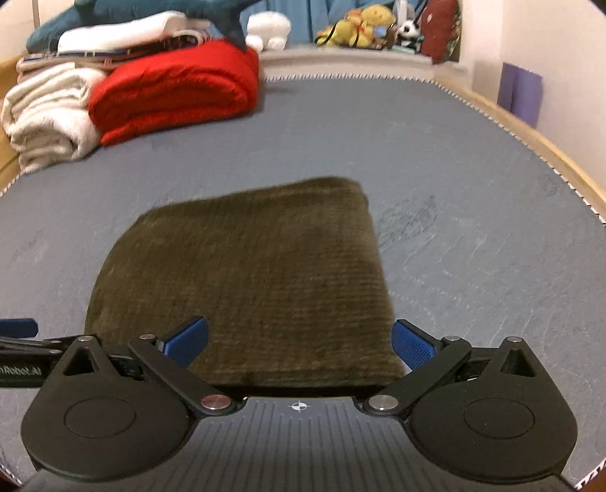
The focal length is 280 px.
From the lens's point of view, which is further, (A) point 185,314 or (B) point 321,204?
(B) point 321,204

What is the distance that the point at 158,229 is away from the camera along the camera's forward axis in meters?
0.303

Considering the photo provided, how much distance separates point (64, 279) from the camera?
1.165 feet

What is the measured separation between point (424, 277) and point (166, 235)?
307 mm

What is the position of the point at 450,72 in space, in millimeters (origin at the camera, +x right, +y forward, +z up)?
(787, 1090, 945)

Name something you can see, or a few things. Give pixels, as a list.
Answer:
- stuffed shark (151,11)

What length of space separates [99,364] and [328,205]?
278 mm

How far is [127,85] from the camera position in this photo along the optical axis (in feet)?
2.036

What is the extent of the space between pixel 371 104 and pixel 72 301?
3.085ft

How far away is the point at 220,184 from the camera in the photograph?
49.7 cm

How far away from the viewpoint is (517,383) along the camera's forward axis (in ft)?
0.174

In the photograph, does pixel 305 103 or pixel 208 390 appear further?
pixel 305 103

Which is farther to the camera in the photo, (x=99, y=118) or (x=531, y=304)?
(x=99, y=118)

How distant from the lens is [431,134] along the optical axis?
0.626 m

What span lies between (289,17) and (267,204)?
1.811 meters

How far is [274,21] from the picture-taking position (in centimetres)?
99.7

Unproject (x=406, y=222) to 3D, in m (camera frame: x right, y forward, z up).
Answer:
(0.156, 0.391, 0.045)

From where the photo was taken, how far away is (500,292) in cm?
28.9
